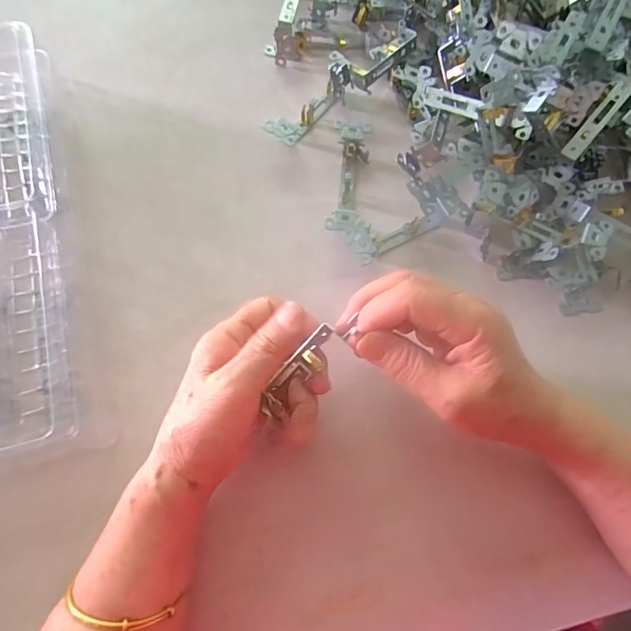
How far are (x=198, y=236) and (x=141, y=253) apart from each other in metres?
0.049

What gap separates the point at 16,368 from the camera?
311 mm

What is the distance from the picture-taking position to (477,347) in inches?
9.79

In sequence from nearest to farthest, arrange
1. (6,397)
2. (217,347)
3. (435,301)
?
1. (435,301)
2. (217,347)
3. (6,397)

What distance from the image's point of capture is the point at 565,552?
1.027 ft

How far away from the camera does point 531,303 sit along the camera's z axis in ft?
1.199

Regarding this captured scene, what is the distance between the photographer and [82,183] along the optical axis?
1.198 feet

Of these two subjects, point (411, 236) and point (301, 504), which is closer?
point (301, 504)

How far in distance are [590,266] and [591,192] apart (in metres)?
0.062

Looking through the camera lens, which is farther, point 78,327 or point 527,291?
point 527,291

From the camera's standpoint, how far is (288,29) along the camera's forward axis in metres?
0.410

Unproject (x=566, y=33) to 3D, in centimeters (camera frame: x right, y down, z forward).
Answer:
(19.6, -21.9, 33.9)

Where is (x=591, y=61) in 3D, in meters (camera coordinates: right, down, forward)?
(0.226, -0.207, 0.356)

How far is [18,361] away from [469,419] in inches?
12.17

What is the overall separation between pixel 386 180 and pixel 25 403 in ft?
1.088

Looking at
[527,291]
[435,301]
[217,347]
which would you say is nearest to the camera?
[435,301]

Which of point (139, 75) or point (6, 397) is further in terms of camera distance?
point (139, 75)

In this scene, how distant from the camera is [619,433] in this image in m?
0.276

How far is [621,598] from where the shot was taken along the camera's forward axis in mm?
304

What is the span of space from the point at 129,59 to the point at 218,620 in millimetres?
473

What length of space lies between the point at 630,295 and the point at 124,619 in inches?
17.22

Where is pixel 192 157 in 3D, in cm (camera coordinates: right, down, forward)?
(-10.9, -14.0, 38.6)

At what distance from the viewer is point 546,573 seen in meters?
0.310
